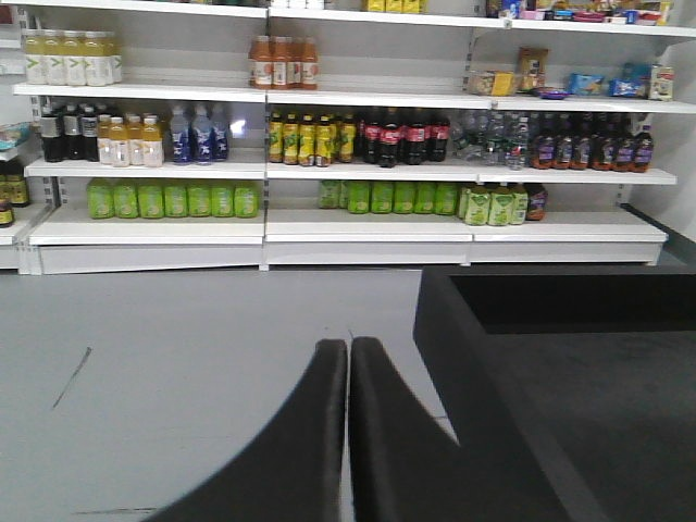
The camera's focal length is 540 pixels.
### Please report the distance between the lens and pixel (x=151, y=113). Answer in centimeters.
223.4 cm.

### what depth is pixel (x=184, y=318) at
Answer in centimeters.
187.9 cm.

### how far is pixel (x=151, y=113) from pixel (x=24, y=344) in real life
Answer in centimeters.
102.7 cm.

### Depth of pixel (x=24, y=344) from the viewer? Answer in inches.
66.8 in.

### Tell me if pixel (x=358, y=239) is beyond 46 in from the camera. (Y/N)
Y.

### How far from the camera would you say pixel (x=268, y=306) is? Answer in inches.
77.8 in.

